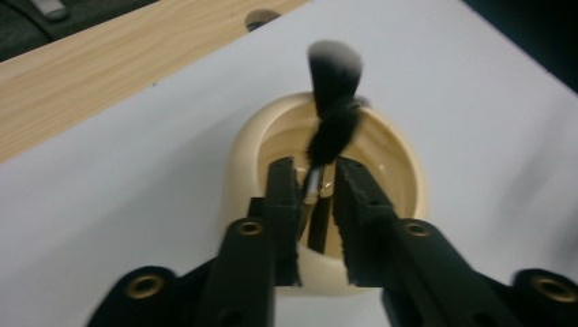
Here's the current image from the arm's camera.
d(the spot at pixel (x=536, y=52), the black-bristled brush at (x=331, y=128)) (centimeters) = 46.0
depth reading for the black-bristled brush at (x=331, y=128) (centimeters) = 11.3
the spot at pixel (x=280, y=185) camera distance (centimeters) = 9.3
